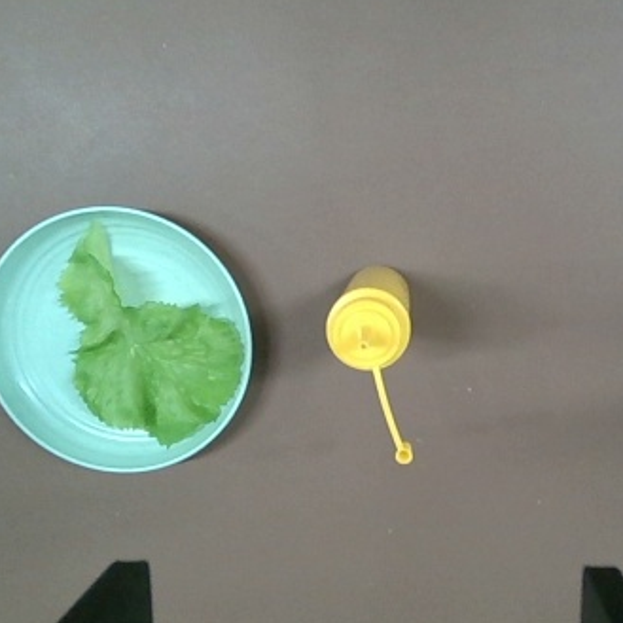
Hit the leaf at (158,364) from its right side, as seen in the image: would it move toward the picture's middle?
No.

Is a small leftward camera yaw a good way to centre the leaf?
Yes.

